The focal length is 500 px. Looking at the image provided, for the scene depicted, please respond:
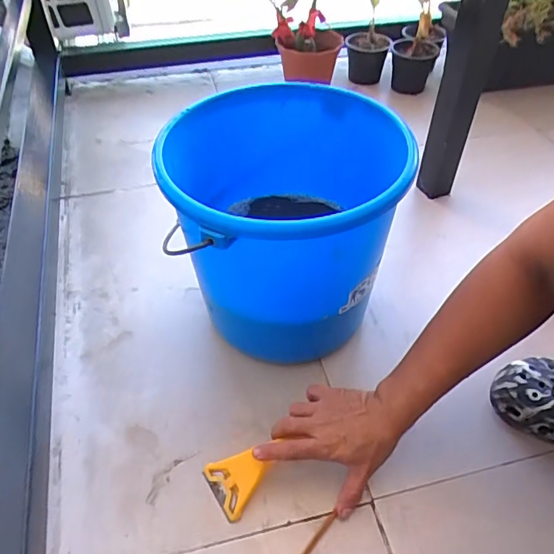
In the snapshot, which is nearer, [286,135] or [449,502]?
[449,502]

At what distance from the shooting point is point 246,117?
2.053 ft

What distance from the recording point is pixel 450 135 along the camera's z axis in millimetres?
803

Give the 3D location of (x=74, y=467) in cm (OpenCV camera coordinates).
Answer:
(-21.6, 20.3, 53.3)

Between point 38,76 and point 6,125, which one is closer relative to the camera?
point 38,76

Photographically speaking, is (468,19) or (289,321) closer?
(289,321)

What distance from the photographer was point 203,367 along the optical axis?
0.635 meters

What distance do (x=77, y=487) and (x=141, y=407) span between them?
0.106m

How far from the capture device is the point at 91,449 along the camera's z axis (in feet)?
1.802

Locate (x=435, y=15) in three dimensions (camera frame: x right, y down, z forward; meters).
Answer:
(0.343, -0.566, 1.085)

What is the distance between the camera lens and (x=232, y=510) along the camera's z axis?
49.9 centimetres

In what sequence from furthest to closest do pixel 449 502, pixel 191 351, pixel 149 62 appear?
pixel 149 62
pixel 191 351
pixel 449 502

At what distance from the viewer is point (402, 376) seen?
484 mm

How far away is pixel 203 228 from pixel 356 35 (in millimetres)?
813

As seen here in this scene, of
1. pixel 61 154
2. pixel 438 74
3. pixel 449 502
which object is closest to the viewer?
pixel 449 502

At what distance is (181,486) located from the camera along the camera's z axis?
52.0 centimetres

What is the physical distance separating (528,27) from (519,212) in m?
0.339

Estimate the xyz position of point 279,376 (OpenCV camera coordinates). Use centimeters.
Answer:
(0.3, 12.3, 61.8)

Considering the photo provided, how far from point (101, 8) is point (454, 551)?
1460 mm

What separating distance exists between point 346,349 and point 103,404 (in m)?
0.305

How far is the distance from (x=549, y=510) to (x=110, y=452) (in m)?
0.460

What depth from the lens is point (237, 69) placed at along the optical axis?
1.133 metres

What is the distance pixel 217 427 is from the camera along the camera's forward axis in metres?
0.577
